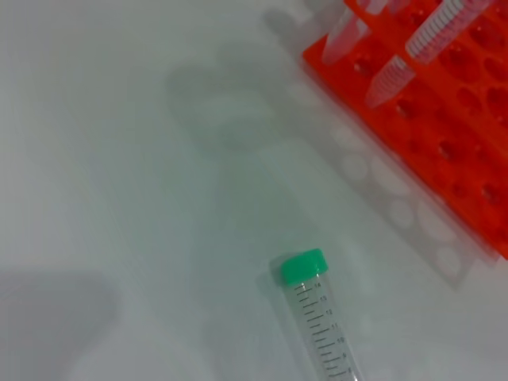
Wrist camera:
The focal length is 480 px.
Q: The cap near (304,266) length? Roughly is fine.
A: 2 centimetres
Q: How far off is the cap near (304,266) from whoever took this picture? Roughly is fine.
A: 22 centimetres
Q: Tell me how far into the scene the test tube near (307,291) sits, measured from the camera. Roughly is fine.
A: 23 centimetres
